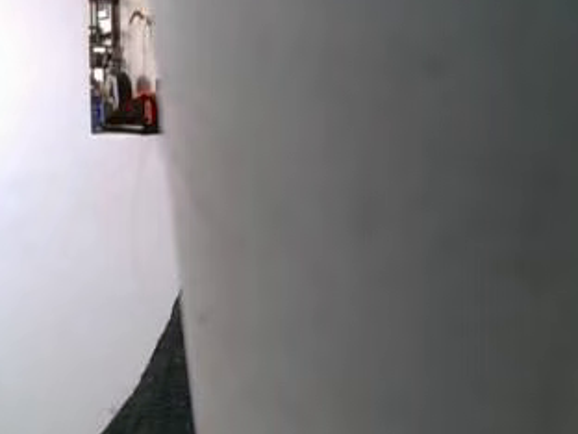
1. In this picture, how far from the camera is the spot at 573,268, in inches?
About 1.8 inches
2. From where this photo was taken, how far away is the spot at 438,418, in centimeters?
About 4.9 centimeters
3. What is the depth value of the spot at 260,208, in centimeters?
About 5.1 centimeters
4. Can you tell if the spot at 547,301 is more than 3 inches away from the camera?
No
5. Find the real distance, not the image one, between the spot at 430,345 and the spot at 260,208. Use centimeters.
About 1.5 centimeters
